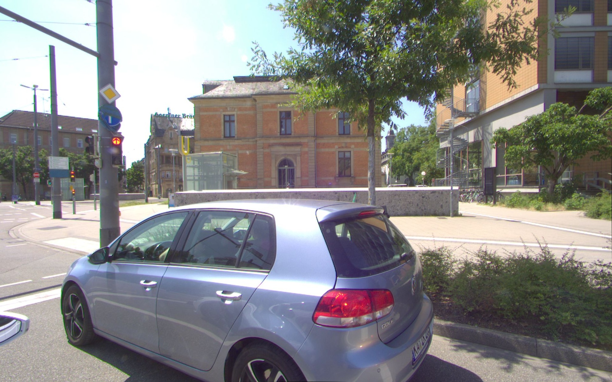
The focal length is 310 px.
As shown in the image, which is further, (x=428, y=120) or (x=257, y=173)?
(x=257, y=173)

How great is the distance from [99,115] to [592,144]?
2166 cm

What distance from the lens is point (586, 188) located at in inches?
741

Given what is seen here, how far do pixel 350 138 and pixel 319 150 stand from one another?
3487 millimetres

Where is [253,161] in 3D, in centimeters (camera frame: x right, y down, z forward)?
(-565, -367, 3361)

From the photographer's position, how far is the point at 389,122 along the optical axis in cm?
534

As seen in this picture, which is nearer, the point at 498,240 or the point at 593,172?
the point at 498,240

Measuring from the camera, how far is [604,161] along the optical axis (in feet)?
66.1

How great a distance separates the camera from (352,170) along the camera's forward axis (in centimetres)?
3315

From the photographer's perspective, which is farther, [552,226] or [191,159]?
[191,159]

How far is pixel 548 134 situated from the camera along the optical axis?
688 inches

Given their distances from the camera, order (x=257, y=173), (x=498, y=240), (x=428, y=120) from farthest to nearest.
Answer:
(x=257, y=173), (x=498, y=240), (x=428, y=120)

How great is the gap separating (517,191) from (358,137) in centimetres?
1517

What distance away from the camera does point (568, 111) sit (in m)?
18.5

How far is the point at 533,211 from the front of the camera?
1727cm

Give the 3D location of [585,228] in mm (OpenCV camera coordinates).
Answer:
(9503, 1044, 10668)

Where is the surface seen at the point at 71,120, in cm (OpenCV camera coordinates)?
(-5832, -1827, 7767)

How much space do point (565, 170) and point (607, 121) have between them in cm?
336

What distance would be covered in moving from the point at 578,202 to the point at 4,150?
85.7m

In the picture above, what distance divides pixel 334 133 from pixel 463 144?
12.5 m

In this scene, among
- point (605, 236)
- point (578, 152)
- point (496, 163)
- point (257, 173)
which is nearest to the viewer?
point (605, 236)

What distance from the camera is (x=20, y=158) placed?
6069 cm

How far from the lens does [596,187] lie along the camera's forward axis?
1801 centimetres
